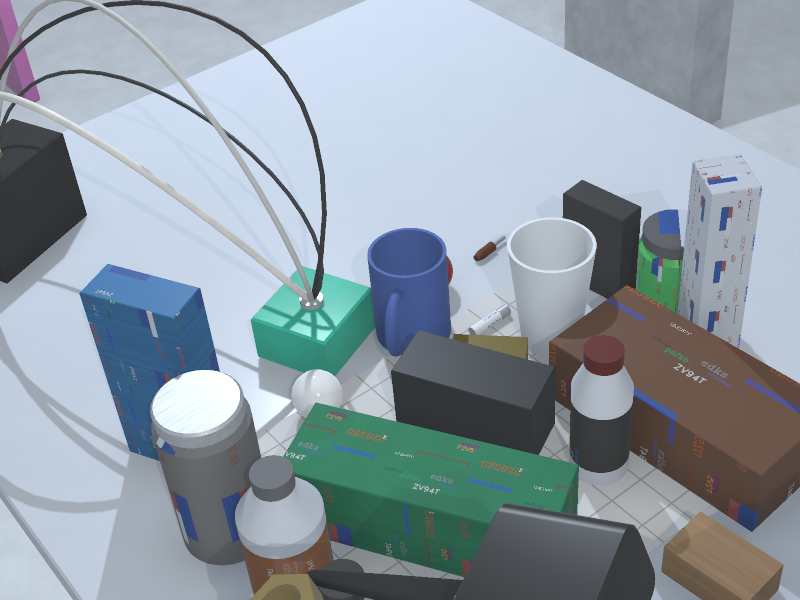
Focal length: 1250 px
Q: Need depth of the box at 474,393 from the camera. Use centimeters.
A: 97
Q: From where the camera stands, is the bottle at 601,412 or the battery at 490,320 closer?
A: bottle
Q: Camera-wise, the mug at 409,293 or pixel 174,2, which is closer?
A: mug at 409,293
Q: Is pixel 263,591 or pixel 42,167 the nearer one?
A: pixel 263,591
Q: Give me the range from the camera to pixel 656,227. Use centimeters.
A: 106
